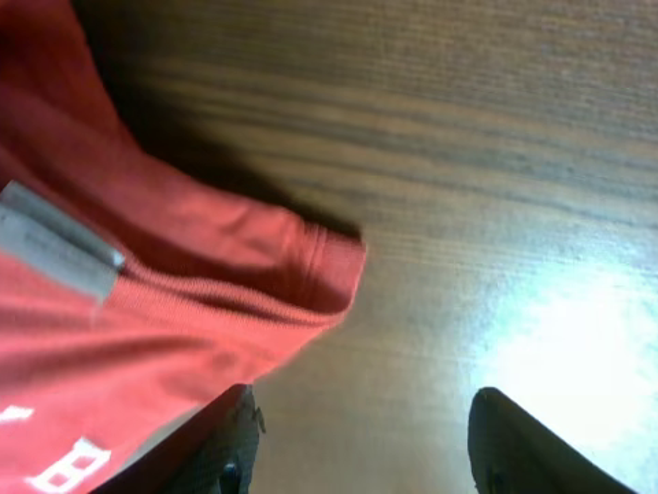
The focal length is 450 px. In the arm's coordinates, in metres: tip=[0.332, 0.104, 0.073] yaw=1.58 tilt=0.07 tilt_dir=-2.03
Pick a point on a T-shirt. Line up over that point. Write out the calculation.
T-shirt: pixel (133, 287)
Where the gripper would land: (376, 253)
Gap right in the image ≈ -0.078 m
Gap up in the image ≈ 0.000 m
Image right, in the arm's axes = (cos(yaw), sin(yaw)) = (cos(1.58), sin(1.58)) = (-0.009, 1.000)
Image up, in the arm's axes = (-sin(yaw), cos(yaw)) = (-1.000, -0.009)
Move = gap right × image right + gap up × image up = -0.078 × (-0.009, 1.000) + 0.000 × (-1.000, -0.009) = (0.001, -0.078) m
New position = tip + move = (0.332, 0.104) + (0.001, -0.078) = (0.333, 0.026) m
Distance to move = √(0.001² + (-0.078)²) = 0.078 m
Already lined up (within 0.02 m)? 0.078 ≥ 0.02, so no
